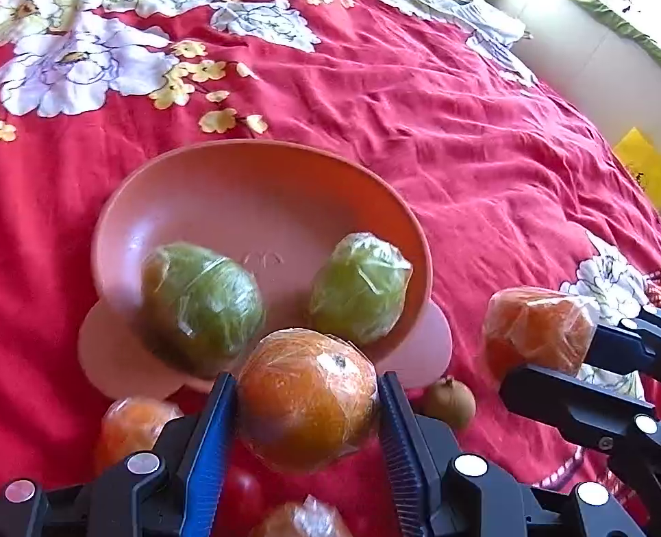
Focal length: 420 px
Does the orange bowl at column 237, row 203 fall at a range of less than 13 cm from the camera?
no
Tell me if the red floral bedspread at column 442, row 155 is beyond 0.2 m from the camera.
yes
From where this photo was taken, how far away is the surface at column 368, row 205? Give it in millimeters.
222
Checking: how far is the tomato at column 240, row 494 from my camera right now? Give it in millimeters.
127
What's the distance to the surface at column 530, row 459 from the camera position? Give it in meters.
0.18
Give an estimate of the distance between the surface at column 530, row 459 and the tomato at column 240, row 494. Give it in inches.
6
